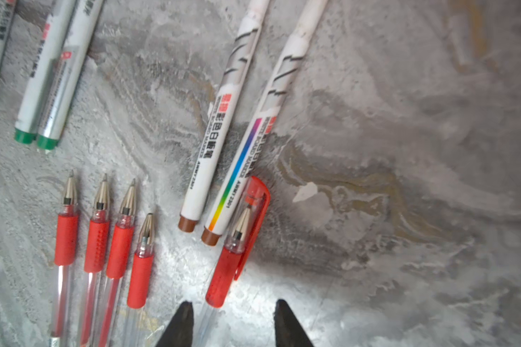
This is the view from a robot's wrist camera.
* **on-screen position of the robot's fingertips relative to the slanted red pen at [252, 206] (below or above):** Below.
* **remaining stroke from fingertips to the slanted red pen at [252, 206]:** 3.4 cm.
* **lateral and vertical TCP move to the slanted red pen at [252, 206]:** Right by 0.7 cm, then up by 2.6 cm.
